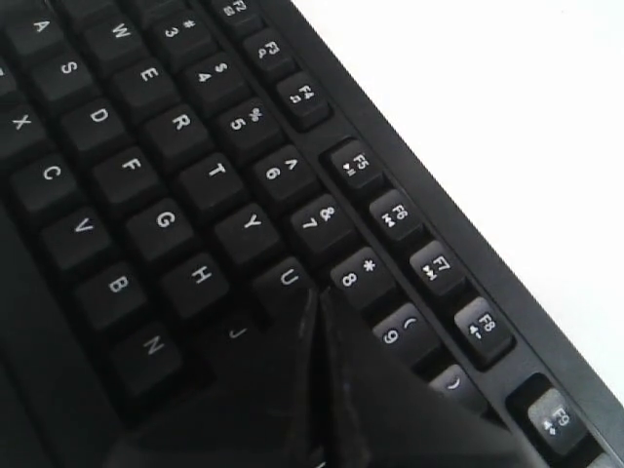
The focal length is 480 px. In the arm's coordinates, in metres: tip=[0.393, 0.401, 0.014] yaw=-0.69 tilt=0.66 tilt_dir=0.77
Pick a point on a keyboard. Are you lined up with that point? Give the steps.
Keyboard: at (200, 171)
Spot straight below the gripper: (315, 349)
Error right in the image ≈ -0.033 m
Error up in the image ≈ 0.049 m
Image right, in the arm's axes = (cos(yaw), sin(yaw)) = (cos(-0.69), sin(-0.69)) = (0.771, -0.637)
Image up, in the arm's axes = (-sin(yaw), cos(yaw)) = (0.637, 0.771)
Move = error right · image right + error up · image up = -0.033 · (0.771, -0.637) + 0.049 · (0.637, 0.771) = (0.006, 0.059) m
Goal = tip + move = (0.393, 0.401) + (0.006, 0.059) = (0.399, 0.460) m
Distance to move = √(0.006² + 0.059²) = 0.059 m
Lined up (within 0.02 m)? 0.059 ≥ 0.02, so no
